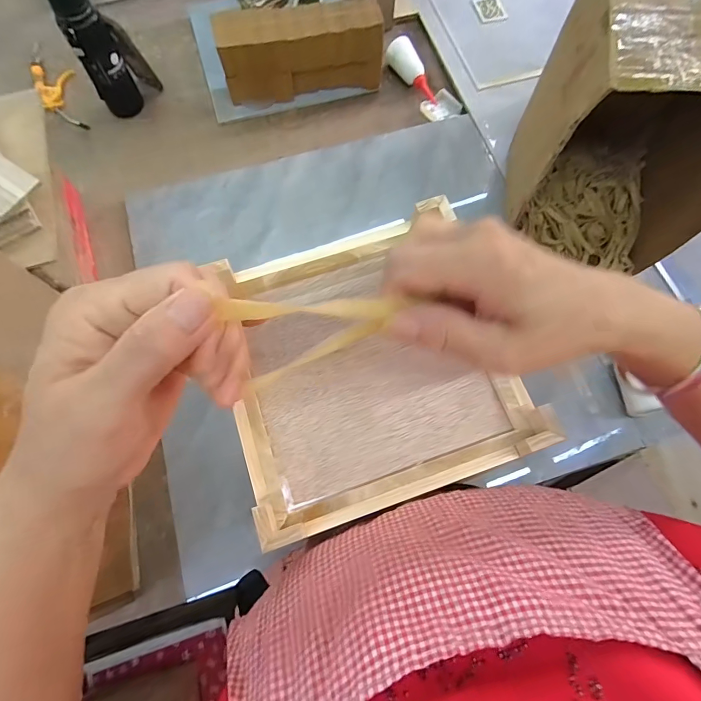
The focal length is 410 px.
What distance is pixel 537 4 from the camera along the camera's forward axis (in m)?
0.952

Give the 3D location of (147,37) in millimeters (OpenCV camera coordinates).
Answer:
(-496, -766, 1005)

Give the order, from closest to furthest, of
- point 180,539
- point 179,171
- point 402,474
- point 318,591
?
point 318,591 < point 402,474 < point 180,539 < point 179,171

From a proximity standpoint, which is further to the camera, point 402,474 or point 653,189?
point 653,189

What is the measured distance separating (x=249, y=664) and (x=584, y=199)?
886 millimetres

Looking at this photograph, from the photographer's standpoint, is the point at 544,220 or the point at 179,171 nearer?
the point at 544,220

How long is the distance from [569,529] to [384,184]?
755 mm

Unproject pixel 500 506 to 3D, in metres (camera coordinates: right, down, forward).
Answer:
(0.093, 0.096, 0.254)

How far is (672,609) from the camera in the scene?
0.599 feet

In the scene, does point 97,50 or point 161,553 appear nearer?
point 161,553

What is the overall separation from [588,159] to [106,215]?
37.77 inches

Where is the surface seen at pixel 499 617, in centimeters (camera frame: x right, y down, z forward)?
(6.6, 11.8, 18.1)

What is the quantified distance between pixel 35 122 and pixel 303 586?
85.0 centimetres

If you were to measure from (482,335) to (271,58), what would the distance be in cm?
92.4

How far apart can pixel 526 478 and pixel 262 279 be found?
569 millimetres

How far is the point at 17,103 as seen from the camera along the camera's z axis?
0.699 metres

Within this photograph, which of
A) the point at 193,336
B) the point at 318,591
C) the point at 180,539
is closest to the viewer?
the point at 193,336

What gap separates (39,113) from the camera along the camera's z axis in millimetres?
698

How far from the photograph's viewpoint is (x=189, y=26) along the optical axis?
101.7 cm

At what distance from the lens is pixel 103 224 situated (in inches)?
33.39

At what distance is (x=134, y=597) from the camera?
0.622 m

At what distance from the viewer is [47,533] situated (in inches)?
7.57

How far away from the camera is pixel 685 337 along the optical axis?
0.220m
